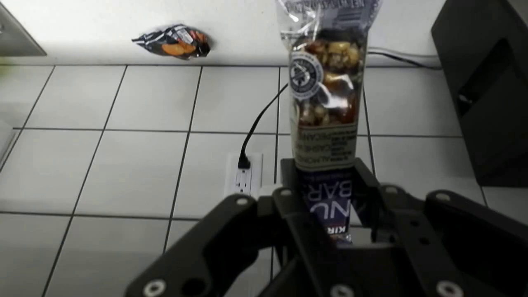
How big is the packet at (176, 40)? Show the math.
Real size ~ 15.1 cm
Opposite edges: (144, 34), (209, 47)
Size in the image = sqrt((209 - 144)**2 + (47 - 34)**2) = 66 px
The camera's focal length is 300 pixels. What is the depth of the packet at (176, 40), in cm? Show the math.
Distance = focal length * real size / size in the image = 300 * 15.1 / 66 = 68.6 cm
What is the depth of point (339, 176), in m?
0.148
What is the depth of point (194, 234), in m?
0.102
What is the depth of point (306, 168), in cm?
14.5
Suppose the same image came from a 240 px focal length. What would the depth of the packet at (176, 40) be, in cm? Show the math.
Distance = focal length * real size / size in the image = 240 * 15.1 / 66 = 54.9 cm
